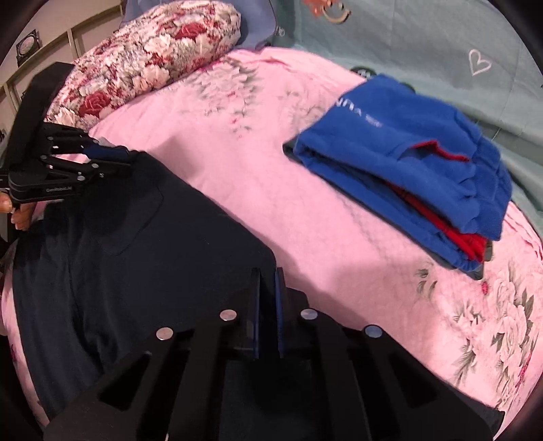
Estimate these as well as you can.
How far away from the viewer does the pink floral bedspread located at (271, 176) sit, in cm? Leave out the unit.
20.1
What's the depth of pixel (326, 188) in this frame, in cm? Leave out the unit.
19.0
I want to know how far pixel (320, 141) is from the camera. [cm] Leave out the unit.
16.1
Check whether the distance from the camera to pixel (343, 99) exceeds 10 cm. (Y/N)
Y
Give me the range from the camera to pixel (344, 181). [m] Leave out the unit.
0.175
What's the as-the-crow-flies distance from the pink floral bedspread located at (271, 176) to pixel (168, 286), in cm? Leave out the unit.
13.7
